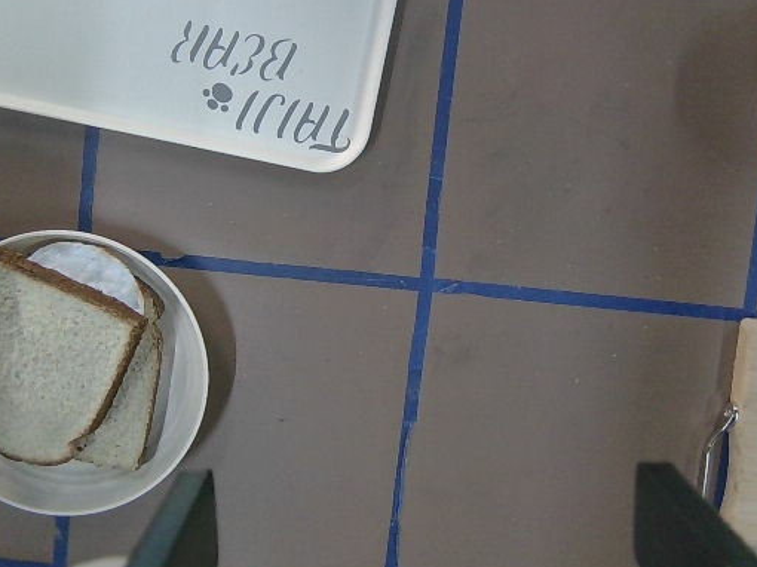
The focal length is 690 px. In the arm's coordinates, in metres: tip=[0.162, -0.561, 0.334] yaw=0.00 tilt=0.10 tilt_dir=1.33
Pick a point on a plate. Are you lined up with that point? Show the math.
Plate: at (71, 489)
Where the gripper would land: (378, 305)
Error right in the image ≈ -0.222 m
Error up in the image ≈ -0.125 m
Image right, in the arm's axes = (cos(yaw), sin(yaw)) = (cos(0.00), sin(0.00)) = (1.000, 0.000)
Image up, in the arm's axes = (-sin(yaw), cos(yaw)) = (0.000, 1.000)
Move = error right · image right + error up · image up = -0.222 · (1.000, 0.000) + (-0.125) · (0.000, 1.000) = (-0.222, -0.125) m
Goal = tip + move = (0.162, -0.561) + (-0.222, -0.125) = (-0.060, -0.686) m
Length of the move = √((-0.222)² + (-0.125)²) = 0.255 m
Lined up (within 0.02 m)? 0.255 ≥ 0.02, so no
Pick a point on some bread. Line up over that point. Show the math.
Bread: at (48, 348)
Where the gripper would land: (378, 305)
Error right in the image ≈ -0.217 m
Error up in the image ≈ -0.016 m
Image right, in the arm's axes = (cos(yaw), sin(yaw)) = (cos(0.00), sin(0.00)) = (1.000, 0.000)
Image up, in the arm's axes = (-sin(yaw), cos(yaw)) = (0.000, 1.000)
Move = error right · image right + error up · image up = -0.217 · (1.000, 0.000) + (-0.016) · (0.000, 1.000) = (-0.217, -0.016) m
Goal = tip + move = (0.162, -0.561) + (-0.217, -0.016) = (-0.055, -0.577) m
Length of the move = √((-0.217)² + (-0.016)²) = 0.218 m
Lined up before the move (within 0.02 m)? 0.218 ≥ 0.02, so no
